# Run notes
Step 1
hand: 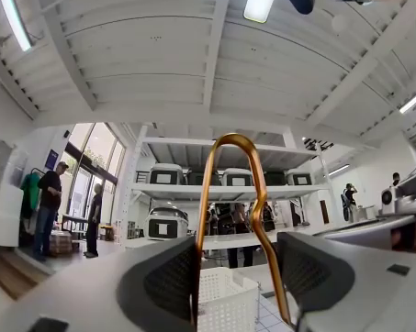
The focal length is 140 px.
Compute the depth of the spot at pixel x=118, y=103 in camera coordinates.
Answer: 6.3 ft
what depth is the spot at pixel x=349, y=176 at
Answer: 10.4 ft
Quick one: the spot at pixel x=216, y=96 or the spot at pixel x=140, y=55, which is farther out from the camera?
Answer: the spot at pixel x=216, y=96
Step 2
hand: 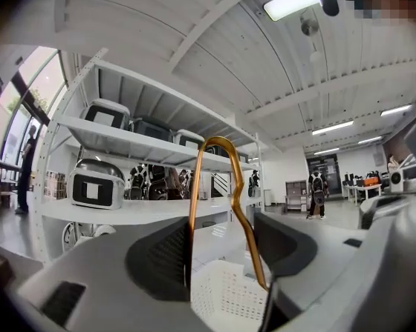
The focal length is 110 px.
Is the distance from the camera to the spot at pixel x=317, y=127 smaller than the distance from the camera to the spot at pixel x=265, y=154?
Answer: yep
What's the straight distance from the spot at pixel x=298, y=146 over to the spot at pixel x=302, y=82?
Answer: 11.4 ft
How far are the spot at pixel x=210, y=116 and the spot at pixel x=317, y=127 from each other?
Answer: 11.7 ft
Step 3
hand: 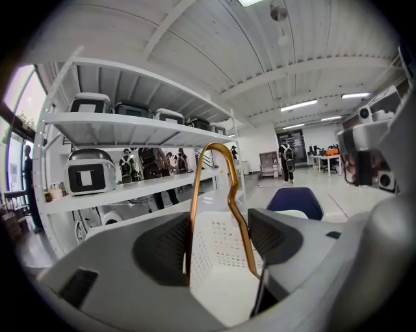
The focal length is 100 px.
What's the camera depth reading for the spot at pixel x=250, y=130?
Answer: 15.5 ft
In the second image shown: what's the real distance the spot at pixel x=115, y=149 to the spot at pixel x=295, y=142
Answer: 16.7 ft
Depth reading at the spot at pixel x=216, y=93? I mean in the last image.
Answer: 6.7 ft
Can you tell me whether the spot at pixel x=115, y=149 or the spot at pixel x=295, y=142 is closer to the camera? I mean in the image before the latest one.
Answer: the spot at pixel x=115, y=149
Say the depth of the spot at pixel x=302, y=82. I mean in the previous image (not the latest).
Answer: 4.0 ft
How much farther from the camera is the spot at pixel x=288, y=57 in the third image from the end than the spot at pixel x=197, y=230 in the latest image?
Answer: 3.2 ft
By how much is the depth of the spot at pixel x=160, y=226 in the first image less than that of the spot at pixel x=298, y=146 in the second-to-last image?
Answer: 9.4 ft
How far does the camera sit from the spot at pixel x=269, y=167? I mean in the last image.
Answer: 14.3 ft
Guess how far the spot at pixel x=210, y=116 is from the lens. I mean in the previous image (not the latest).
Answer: 3.3 ft
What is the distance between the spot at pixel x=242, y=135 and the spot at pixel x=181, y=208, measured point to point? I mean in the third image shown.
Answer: 15.8 ft
